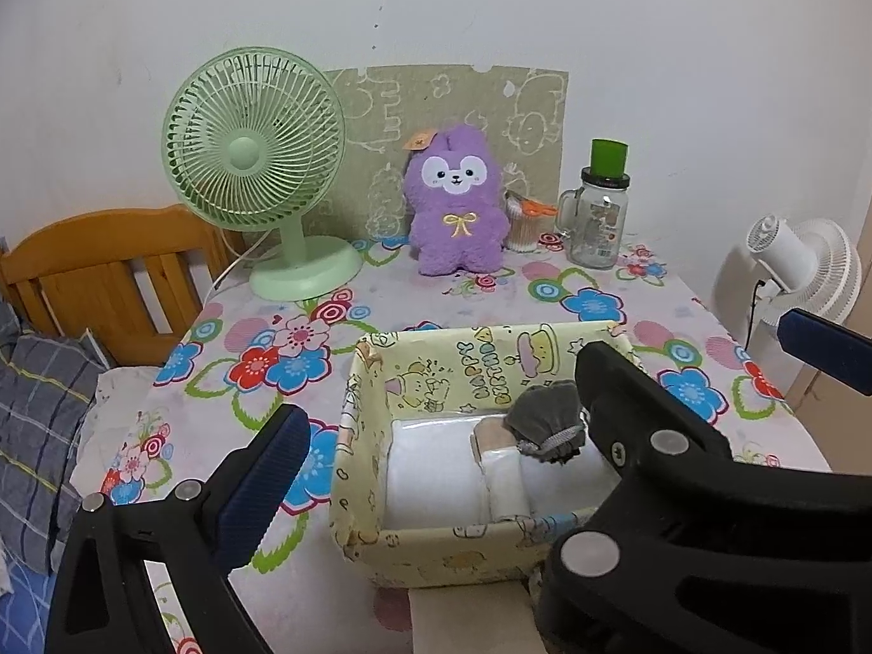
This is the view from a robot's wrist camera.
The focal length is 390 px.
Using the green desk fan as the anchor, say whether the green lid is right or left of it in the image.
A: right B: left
A
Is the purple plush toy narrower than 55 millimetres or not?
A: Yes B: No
B
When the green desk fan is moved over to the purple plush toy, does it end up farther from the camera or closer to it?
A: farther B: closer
A
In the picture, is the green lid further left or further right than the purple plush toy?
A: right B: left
A
